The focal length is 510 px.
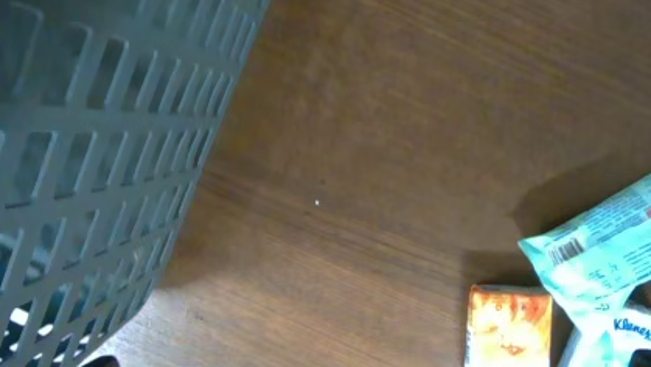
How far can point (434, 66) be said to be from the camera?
0.355 meters

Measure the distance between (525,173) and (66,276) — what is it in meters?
0.284

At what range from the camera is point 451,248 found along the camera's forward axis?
1.178 feet

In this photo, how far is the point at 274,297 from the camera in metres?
0.389

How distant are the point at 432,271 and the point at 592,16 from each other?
21.0 cm

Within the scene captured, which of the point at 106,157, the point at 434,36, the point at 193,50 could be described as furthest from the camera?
the point at 434,36

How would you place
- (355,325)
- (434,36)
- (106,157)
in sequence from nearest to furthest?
(106,157) → (434,36) → (355,325)

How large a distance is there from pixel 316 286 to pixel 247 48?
18.0cm

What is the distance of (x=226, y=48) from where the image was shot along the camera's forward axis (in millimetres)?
319

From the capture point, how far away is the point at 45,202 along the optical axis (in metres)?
0.202

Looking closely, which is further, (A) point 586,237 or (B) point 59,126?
(A) point 586,237

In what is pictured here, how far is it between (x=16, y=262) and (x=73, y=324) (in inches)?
3.50

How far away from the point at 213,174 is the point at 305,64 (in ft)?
0.354

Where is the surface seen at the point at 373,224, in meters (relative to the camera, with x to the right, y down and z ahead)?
(0.036, 0.030, 0.370)

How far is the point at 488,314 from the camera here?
331mm

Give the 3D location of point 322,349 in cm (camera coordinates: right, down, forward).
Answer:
(-0.1, 12.7, 38.4)

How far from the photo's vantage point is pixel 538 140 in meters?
0.342

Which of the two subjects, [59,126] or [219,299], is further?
[219,299]

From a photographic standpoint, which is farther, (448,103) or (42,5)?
(448,103)

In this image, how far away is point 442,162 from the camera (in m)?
0.358

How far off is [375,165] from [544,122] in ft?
0.405

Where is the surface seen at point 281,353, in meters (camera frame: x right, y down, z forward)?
(-0.033, 0.132, 0.390)

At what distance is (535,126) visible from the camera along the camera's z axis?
343 mm
